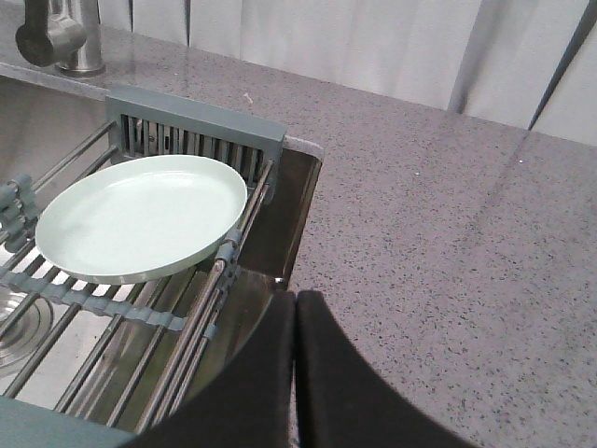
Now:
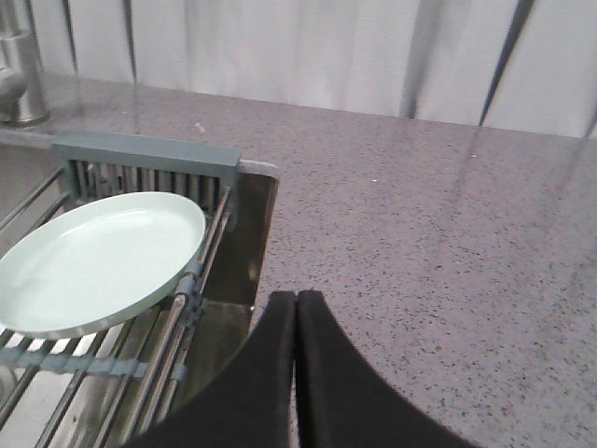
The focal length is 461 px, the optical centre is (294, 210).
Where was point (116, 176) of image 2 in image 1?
[163, 136]
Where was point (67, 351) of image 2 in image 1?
[108, 295]
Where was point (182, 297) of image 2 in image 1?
[221, 262]
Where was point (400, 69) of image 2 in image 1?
[457, 62]
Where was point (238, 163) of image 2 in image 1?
[283, 139]
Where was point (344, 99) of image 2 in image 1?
[395, 86]
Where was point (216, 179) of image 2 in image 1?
[260, 151]
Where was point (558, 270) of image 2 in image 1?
[593, 290]
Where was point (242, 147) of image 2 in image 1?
[287, 123]
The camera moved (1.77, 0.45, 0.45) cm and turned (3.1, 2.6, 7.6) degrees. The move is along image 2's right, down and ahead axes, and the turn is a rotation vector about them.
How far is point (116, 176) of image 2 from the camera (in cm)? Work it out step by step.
Match in image 1: (163, 136)
Lens distortion: small
Without the rotation = (163, 136) rotated by (-3.1, -2.6, -7.6) degrees = (134, 180)
Parallax in x = 134 - 116 = 18 px
Pixels from centre = 134 - 294 = -160 px
Depth = (focal length · move right - pixels from centre · move ahead) / parallax = (461 · 1.77 - (-160) · 0.45) / 18 = (815.97 - (-72)) / 18 = 887.97 / 18 = 49.3 cm
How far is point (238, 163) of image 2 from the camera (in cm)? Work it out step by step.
Match in image 1: (283, 139)
Lens distortion: small
Without the rotation = (283, 139) rotated by (-3.1, -2.6, -7.6) degrees = (255, 168)
Parallax in x = 255 - 238 = 17 px
Pixels from centre = 255 - 294 = -39 px
Depth = (focal length · move right - pixels from centre · move ahead) / parallax = (461 · 1.77 - (-39) · 0.45) / 17 = (815.97 - (-17.55)) / 17 = 833.52 / 17 = 49.0 cm
